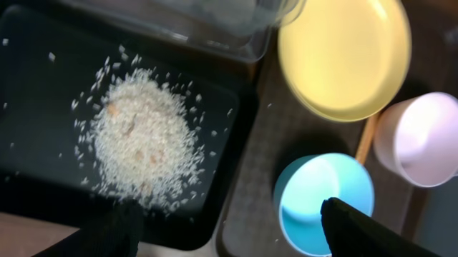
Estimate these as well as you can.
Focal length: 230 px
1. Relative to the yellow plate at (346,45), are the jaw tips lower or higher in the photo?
In the photo, the jaw tips appear lower than the yellow plate at (346,45).
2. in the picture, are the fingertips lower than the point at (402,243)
No.
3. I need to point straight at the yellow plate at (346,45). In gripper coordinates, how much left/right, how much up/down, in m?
It's 0.15 meters right and 0.04 meters up in the gripper's frame.
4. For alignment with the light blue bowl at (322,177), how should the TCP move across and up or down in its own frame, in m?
Go 0.12 meters right and 0.12 meters down.
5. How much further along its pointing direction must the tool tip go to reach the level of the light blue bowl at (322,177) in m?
Close to 0.18 meters.
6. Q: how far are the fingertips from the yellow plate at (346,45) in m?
That's about 0.29 meters.
